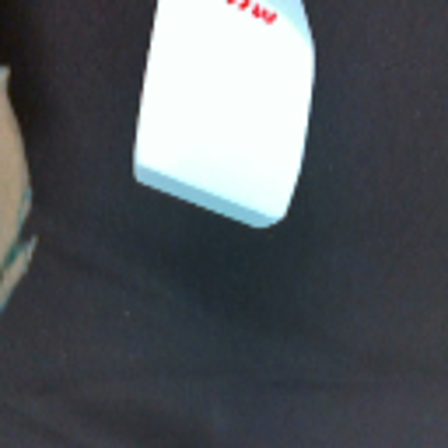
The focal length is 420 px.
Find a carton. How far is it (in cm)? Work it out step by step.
Location: (229, 106)
Edge pixels: (145, 93), (307, 118)
Apparent size = √((307 - 145)² + (118 - 93)²) = 164 px
Real size ≈ 5.1 cm
Distance from the camera = focal length × real size / apparent size = 420 × 5.1 / 164 = 13.1 cm
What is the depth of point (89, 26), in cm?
18.0
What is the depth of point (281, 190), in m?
0.14
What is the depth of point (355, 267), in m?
0.24
